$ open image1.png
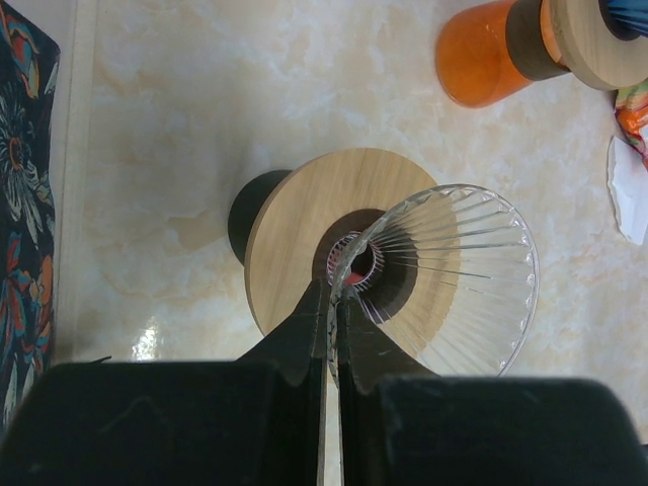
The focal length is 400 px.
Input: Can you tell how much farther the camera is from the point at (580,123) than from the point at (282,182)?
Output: 28.4cm.
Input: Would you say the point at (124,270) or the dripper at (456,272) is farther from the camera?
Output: The point at (124,270).
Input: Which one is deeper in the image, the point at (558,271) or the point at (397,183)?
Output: The point at (558,271).
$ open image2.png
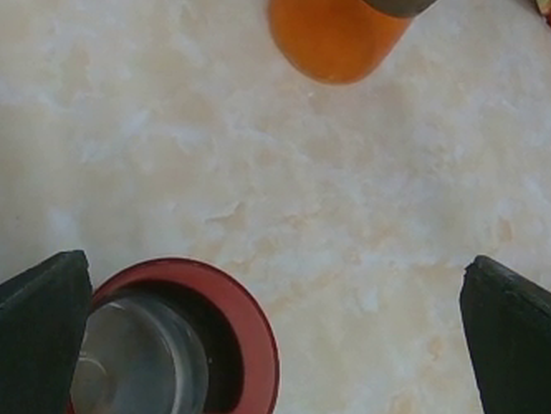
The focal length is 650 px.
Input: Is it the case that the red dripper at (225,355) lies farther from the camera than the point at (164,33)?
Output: No.
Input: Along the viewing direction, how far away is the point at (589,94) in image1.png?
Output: 46.3cm.
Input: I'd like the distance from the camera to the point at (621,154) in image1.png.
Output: 49.4cm.
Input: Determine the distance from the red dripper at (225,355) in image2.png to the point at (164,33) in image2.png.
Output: 21.9cm.
